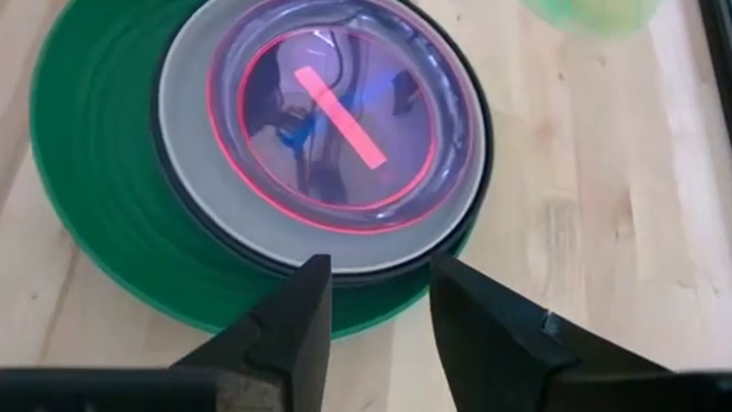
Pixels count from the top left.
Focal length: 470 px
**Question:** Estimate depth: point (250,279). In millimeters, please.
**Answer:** It's 231 millimeters away.

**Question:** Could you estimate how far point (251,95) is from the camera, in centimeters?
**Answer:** About 25.4 centimeters.

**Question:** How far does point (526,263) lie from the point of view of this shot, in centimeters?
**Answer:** Estimated at 33.2 centimeters.

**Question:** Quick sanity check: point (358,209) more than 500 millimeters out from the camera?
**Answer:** no

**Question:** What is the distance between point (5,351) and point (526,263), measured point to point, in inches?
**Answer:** The distance is about 12.3 inches.

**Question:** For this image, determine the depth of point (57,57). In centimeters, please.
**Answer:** Point (57,57) sits about 21.8 centimeters away.

